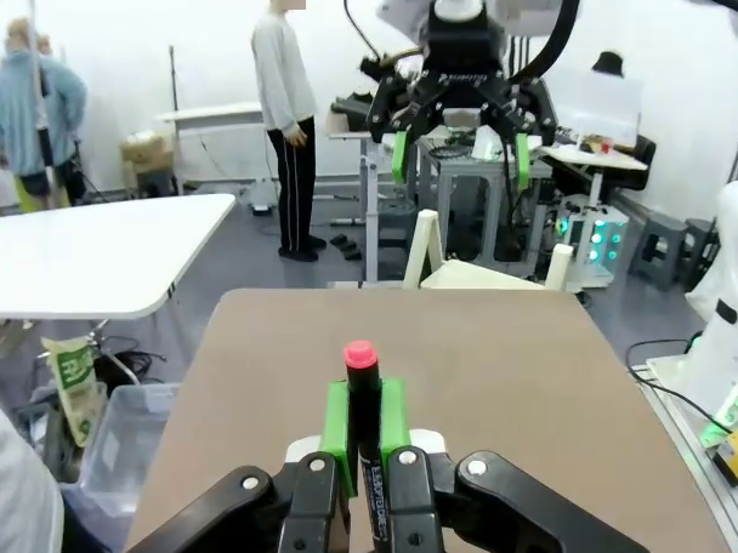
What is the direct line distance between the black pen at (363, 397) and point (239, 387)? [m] 0.404
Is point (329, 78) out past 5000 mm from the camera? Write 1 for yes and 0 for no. 0
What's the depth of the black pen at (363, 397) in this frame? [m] 0.150
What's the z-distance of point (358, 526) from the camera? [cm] 35.5
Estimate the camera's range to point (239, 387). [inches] 20.1
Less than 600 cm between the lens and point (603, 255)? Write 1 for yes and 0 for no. 1
